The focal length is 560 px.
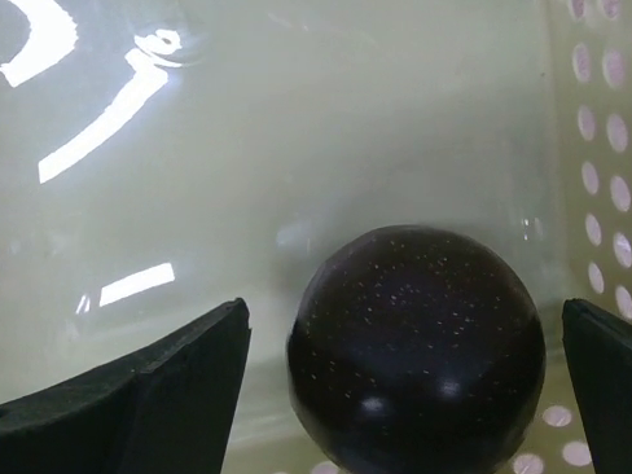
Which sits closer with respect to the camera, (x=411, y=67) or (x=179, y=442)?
(x=179, y=442)

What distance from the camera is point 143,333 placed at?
0.589 feet

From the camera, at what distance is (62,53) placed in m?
0.153

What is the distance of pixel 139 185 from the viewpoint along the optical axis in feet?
0.539

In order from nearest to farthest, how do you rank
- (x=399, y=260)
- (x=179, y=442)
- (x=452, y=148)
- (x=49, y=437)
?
(x=49, y=437), (x=179, y=442), (x=399, y=260), (x=452, y=148)

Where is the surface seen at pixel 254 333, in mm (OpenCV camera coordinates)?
(-18, 29, 178)

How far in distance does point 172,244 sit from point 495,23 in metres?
0.109

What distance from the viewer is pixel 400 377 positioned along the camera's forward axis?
12.0 cm

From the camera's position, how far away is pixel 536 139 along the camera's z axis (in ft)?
0.505

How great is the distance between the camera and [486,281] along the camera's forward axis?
0.129 m

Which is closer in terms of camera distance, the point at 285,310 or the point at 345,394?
the point at 345,394

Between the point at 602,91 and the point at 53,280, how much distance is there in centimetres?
15.7

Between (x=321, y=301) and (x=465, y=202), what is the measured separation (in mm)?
55

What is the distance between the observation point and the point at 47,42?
6.01 inches

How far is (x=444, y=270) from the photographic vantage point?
12.9cm

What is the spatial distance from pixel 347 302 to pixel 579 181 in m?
0.072

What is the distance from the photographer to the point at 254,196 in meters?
0.164

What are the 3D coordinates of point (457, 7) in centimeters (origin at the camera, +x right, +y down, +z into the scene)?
(3.7, -6.1, 14.4)

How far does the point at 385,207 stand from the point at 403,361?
55 mm

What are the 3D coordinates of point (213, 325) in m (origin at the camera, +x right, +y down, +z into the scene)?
(-0.022, 0.020, 0.131)

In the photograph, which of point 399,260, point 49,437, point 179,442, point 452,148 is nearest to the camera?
point 49,437

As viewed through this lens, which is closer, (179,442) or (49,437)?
(49,437)

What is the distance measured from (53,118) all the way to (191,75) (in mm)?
38
